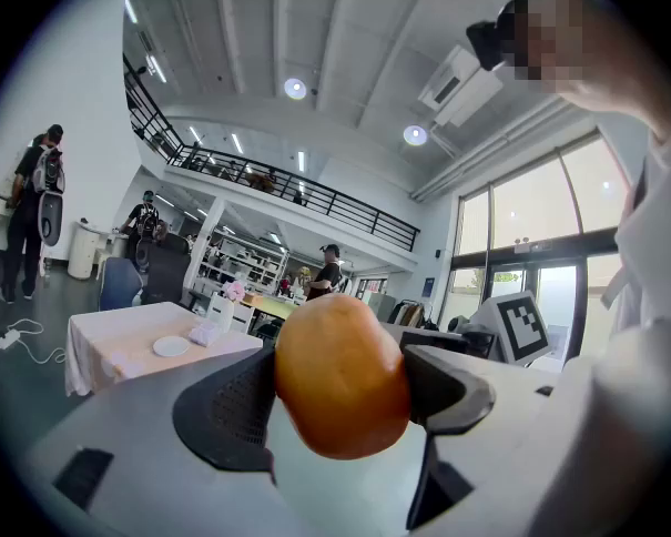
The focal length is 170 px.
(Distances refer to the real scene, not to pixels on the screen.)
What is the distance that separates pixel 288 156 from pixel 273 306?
5.459 meters

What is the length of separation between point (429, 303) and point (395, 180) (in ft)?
11.732

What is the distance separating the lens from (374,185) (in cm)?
439.7

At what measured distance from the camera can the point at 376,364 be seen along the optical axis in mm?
83

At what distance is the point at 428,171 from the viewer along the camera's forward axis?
4395 millimetres

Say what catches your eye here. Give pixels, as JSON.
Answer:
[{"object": "white plate", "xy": [170, 347]}]

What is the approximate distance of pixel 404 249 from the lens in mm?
4157

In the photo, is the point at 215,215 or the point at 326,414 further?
the point at 215,215

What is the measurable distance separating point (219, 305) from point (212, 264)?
10.550ft

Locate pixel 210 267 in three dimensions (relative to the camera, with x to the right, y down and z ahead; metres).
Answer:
(-3.228, -0.014, 3.737)

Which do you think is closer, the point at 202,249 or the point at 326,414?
the point at 326,414

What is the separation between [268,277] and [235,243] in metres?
1.119

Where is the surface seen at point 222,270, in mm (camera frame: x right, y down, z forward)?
(-2651, 39, 3498)

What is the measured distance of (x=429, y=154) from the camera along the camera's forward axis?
3833 mm

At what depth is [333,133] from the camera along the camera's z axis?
4065 mm

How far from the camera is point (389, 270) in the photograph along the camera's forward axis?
5.139 meters

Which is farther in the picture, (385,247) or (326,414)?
(385,247)

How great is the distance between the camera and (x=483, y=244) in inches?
109.80
